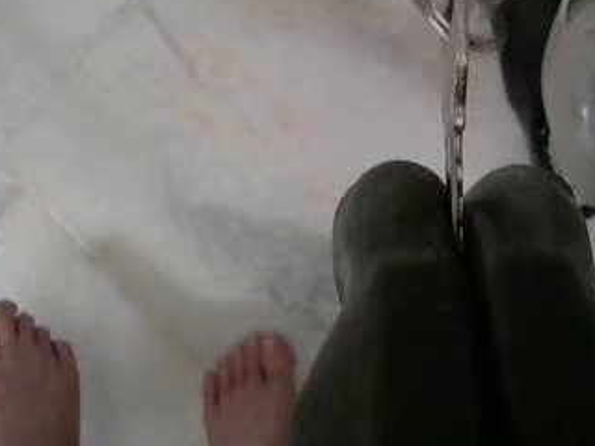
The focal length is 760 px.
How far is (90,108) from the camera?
0.67 metres

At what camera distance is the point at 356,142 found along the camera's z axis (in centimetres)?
62.7

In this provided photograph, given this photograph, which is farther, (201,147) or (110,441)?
(110,441)

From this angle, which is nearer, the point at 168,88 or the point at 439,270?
the point at 439,270

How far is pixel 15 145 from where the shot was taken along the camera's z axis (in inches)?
27.43

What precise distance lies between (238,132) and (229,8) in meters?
0.10

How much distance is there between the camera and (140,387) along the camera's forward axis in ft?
2.43

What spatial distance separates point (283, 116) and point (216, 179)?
8.3 cm

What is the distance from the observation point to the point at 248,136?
0.65 metres

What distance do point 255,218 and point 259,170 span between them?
1.72 inches

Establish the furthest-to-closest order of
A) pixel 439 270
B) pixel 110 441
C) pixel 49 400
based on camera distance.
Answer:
pixel 110 441 → pixel 49 400 → pixel 439 270

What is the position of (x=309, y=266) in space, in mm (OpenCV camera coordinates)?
(12, 38, 670)

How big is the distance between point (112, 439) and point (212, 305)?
179 mm

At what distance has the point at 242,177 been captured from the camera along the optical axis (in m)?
0.66

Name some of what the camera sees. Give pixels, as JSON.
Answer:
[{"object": "keys", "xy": [452, 43]}]

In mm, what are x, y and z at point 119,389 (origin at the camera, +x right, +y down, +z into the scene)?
(-164, 156, 747)

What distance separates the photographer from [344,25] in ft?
1.98

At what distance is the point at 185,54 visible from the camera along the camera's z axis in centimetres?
64.0
